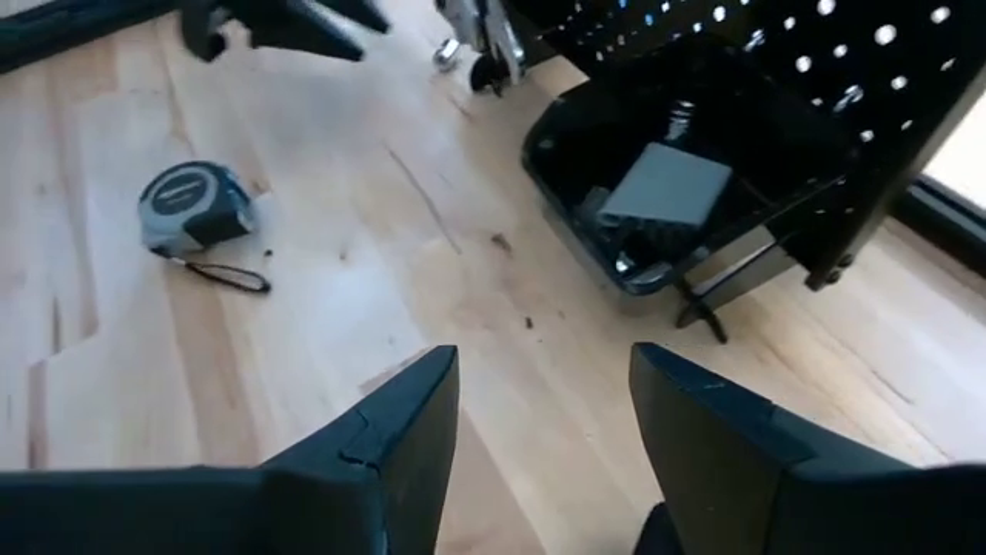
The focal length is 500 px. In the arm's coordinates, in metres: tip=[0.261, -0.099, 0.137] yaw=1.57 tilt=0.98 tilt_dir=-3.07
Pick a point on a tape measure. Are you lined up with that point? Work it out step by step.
Tape measure: pixel (193, 208)
Spot straight below the gripper: (561, 502)
Offset right in the image ≈ -0.224 m
Offset up in the image ≈ 0.173 m
Image right, in the arm's axes = (cos(yaw), sin(yaw)) = (cos(1.57), sin(1.57)) = (0.001, 1.000)
Image up, in the arm's axes = (-sin(yaw), cos(yaw)) = (-1.000, 0.001)
Move = offset right × image right + offset up × image up = -0.224 × (0.001, 1.000) + 0.173 × (-1.000, 0.001) = (-0.173, -0.224) m
Goal = tip + move = (0.261, -0.099) + (-0.173, -0.224) = (0.088, -0.323) m
Length of the move = √((-0.173)² + (-0.224)²) = 0.283 m
Lined up (within 0.02 m)? 0.283 ≥ 0.02, so no
